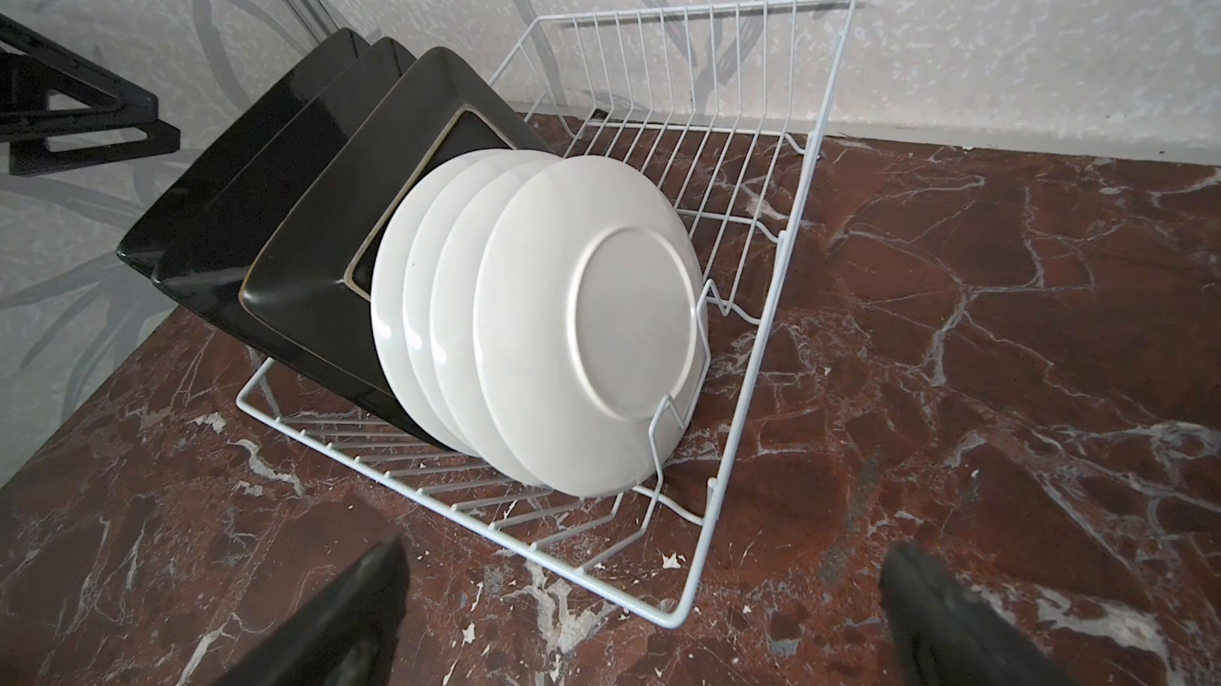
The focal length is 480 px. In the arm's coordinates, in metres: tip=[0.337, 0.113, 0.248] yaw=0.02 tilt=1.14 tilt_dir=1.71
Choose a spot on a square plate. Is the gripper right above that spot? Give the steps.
Square plate: pixel (443, 114)
Spot straight below the gripper: (740, 644)
Gap right in the picture ≈ -0.139 m
Gap up in the picture ≈ 0.259 m
Picture right, in the arm's axes = (cos(yaw), sin(yaw)) = (cos(0.02), sin(0.02)) = (1.000, 0.020)
Picture up, in the arm's axes = (-sin(yaw), cos(yaw)) = (-0.020, 1.000)
Move = gap right × picture right + gap up × picture up = -0.139 × (1.000, 0.020) + 0.259 × (-0.020, 1.000) = (-0.144, 0.256) m
Goal = tip + move = (0.337, 0.113) + (-0.144, 0.256) = (0.193, 0.369) m
Length of the move = √((-0.144)² + 0.256²) = 0.294 m
Lined up (within 0.02 m)? 0.294 ≥ 0.02, so no
